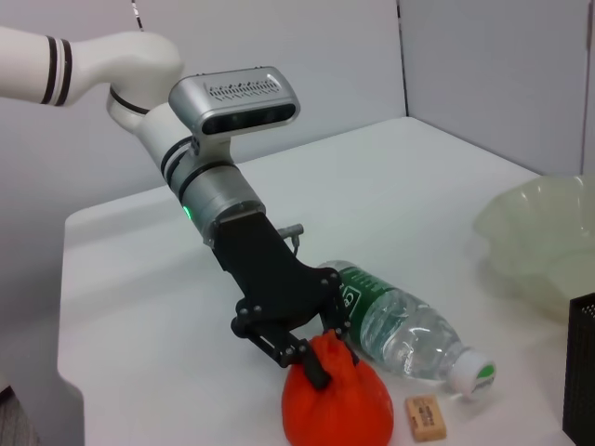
Relative to the camera, point (x=469, y=264) sits at a depth of 57.5 centimeters.
A straight line from point (x=469, y=264) to point (x=500, y=142) would be 27.3 centimeters long.
Subtracting the depth of point (x=165, y=342) from that of point (x=469, y=118) gives 28.0 centimeters.
The distance from the camera to point (x=500, y=142) is 77.6 centimeters.
The depth of point (x=336, y=416) is 36.0 centimeters.
As the crow flies, point (x=336, y=416) to point (x=37, y=284) is 72.6 centimeters.
Taking depth into account, point (x=469, y=118) and point (x=184, y=257) are 45.6 centimeters apart.
